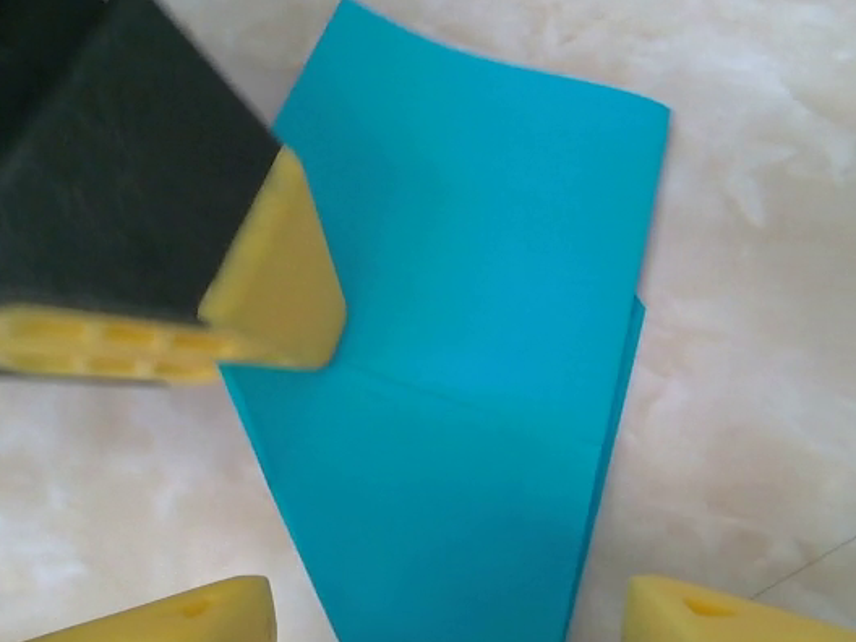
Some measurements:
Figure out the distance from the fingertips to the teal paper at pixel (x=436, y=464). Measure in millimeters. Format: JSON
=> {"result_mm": 56}
